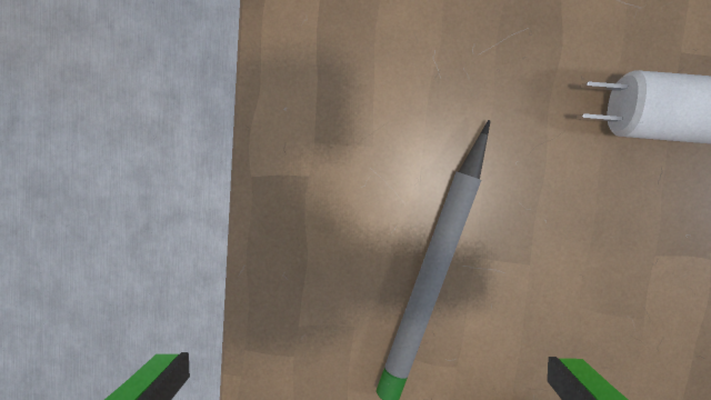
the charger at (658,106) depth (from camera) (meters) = 0.165
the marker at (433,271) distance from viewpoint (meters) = 0.191
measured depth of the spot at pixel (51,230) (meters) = 0.970
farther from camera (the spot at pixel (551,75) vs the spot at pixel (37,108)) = spot at pixel (37,108)
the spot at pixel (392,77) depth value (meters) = 0.195
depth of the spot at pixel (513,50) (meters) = 0.190
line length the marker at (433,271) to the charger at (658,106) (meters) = 0.108
